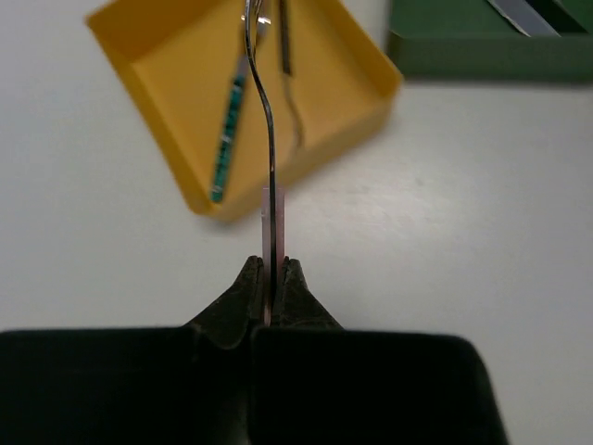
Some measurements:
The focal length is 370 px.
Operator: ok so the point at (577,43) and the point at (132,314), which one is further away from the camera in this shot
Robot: The point at (132,314).
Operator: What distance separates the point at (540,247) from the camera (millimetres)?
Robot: 279 millimetres.
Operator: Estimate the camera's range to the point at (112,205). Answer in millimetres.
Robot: 347 millimetres.
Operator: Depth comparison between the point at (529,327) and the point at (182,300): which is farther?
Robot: The point at (182,300).
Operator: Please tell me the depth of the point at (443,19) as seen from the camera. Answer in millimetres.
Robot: 311 millimetres.
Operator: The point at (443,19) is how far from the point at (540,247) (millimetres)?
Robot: 208 millimetres.
